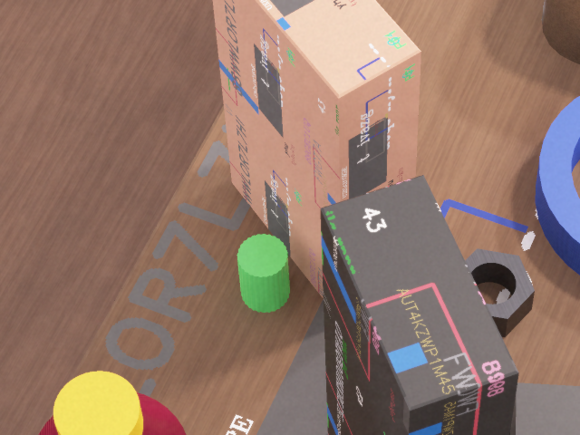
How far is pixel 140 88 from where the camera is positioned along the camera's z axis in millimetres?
1792

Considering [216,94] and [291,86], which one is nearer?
[291,86]

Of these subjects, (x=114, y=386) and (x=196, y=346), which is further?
(x=196, y=346)

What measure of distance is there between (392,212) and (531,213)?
22.2 centimetres

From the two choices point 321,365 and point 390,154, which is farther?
point 321,365

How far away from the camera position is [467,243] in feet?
2.81

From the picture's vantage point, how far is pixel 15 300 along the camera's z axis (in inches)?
65.98

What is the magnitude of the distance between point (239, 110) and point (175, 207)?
82 mm

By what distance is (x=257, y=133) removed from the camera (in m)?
0.80

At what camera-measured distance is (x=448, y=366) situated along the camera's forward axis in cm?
62.3

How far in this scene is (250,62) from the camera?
762mm

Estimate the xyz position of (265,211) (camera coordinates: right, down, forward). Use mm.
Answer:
(-11, -3, 853)

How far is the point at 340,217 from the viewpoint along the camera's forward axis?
65.5 centimetres

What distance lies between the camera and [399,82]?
0.71m

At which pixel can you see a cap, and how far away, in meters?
(264, 273), 0.816 meters

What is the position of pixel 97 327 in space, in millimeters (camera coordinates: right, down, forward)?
(-167, 95, 1659)

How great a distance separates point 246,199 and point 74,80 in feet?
3.13

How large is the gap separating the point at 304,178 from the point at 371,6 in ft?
0.31
